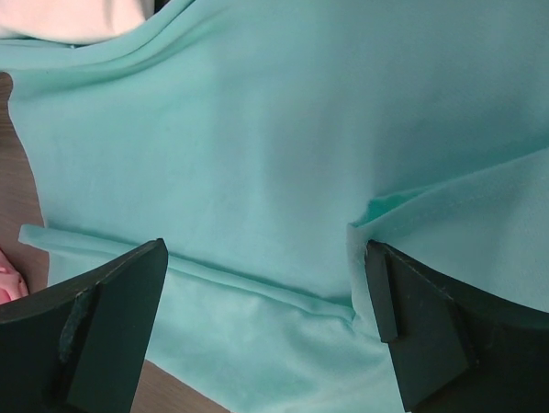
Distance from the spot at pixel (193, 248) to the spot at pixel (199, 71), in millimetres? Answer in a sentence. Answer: The actual distance between the spot at pixel (199, 71) and the spot at pixel (193, 248) is close to 122mm.
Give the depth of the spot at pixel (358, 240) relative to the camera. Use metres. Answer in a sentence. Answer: Along the camera's viewing axis, the spot at pixel (358, 240) is 0.160m out.
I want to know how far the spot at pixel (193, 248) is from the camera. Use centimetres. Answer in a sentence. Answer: The z-distance from the camera to the spot at pixel (193, 248) is 26.2cm.
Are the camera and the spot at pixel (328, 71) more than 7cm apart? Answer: yes
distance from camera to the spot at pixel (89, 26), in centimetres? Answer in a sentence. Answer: The spot at pixel (89, 26) lies at roughly 21.4cm from the camera.
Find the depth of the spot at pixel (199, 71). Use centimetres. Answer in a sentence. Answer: Looking through the camera, the spot at pixel (199, 71) is about 21.6cm away.
